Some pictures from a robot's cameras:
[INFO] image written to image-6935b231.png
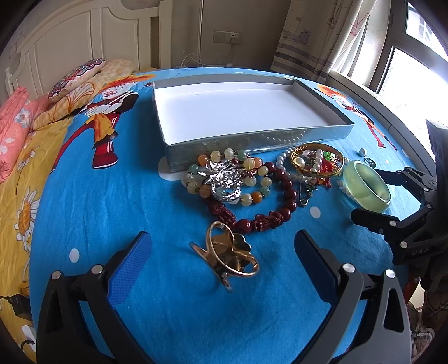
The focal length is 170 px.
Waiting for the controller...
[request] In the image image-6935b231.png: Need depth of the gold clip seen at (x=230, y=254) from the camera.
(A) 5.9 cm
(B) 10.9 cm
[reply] B
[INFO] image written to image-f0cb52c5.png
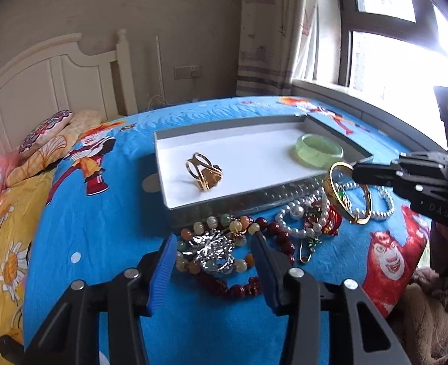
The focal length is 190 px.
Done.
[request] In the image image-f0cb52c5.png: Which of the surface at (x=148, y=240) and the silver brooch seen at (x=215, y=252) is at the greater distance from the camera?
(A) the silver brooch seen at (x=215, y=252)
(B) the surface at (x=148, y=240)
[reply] B
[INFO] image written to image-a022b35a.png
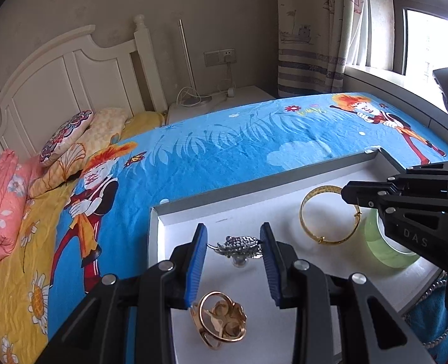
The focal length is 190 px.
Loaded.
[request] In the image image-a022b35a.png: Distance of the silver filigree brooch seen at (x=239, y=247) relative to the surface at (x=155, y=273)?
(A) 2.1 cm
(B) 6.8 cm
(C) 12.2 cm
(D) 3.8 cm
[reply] B
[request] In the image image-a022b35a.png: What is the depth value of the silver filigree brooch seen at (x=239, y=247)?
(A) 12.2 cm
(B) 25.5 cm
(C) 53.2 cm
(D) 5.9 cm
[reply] A
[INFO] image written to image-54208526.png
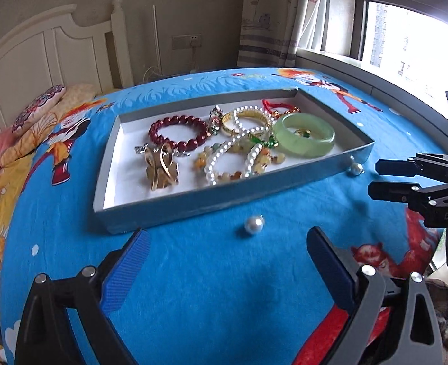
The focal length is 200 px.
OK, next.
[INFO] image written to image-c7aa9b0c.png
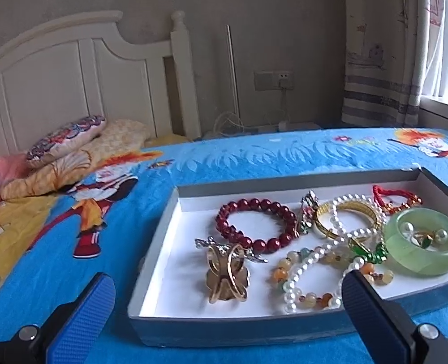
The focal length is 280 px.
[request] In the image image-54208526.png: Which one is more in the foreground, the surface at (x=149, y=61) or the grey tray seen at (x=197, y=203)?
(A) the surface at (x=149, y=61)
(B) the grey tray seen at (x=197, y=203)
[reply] B
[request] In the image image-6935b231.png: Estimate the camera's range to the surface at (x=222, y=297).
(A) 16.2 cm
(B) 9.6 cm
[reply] B
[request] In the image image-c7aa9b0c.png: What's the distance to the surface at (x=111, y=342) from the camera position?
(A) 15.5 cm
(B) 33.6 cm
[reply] A
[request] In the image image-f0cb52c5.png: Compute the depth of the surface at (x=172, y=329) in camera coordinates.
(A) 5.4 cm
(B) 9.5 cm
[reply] B
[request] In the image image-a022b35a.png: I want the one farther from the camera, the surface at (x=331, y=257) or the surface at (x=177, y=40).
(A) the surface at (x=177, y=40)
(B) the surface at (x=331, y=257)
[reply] A
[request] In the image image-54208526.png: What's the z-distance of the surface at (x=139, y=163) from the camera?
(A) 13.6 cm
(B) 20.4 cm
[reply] B
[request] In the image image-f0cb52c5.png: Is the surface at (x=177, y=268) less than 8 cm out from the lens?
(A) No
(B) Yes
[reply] A
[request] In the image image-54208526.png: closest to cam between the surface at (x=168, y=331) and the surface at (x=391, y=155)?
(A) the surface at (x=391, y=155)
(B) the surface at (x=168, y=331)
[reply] B
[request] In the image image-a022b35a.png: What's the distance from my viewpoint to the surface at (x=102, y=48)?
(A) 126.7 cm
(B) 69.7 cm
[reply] B
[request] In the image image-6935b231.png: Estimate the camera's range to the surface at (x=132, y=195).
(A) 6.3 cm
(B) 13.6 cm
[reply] B
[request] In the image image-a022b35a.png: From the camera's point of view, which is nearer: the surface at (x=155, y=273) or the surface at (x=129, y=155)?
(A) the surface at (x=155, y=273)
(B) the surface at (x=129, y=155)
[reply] A
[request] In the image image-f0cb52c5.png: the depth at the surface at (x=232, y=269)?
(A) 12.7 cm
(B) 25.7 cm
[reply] A
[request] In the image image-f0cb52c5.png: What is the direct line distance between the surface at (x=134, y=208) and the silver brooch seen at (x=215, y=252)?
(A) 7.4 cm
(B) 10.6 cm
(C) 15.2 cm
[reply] B
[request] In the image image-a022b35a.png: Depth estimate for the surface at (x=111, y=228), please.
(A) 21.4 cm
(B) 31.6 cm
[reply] A
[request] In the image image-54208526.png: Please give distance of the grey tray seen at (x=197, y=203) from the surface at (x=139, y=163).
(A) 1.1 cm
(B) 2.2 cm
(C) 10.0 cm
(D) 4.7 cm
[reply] C
